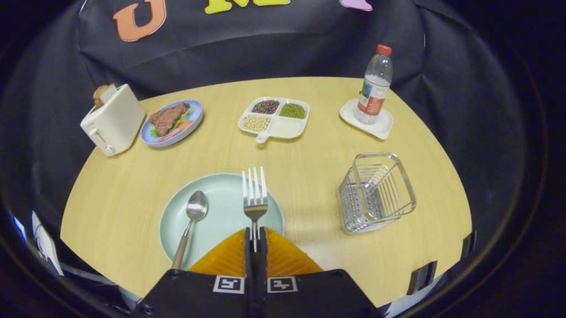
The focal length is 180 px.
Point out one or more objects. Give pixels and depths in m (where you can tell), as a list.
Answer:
- water bottle (375, 87)
- white toaster (113, 118): 0.281 m
- wire cutlery holder (377, 194)
- spoon (193, 215): 0.249 m
- pale green plate (219, 220): 0.253 m
- fork (255, 194)

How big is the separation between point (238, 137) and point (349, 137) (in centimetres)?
25.2

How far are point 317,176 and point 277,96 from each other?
1.078 feet

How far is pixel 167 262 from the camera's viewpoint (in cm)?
18.9

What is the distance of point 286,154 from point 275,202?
0.440 ft

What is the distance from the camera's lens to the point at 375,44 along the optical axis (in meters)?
0.573

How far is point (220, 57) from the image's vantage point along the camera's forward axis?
607 mm

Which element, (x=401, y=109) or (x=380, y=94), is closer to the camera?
(x=380, y=94)

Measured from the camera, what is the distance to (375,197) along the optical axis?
0.268 m

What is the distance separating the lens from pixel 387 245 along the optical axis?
0.214 meters

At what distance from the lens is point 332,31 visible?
0.547m

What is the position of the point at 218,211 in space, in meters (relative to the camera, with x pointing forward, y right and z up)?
(0.263, -0.103, -0.100)

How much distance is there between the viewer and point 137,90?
0.595 metres

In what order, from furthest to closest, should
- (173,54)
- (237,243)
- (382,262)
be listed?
(173,54), (382,262), (237,243)

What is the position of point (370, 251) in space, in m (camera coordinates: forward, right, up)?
(0.211, 0.141, -0.164)

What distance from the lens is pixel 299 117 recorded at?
16.43 inches

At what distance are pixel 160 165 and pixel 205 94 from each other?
36.2cm

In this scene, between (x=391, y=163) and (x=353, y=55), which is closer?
(x=391, y=163)
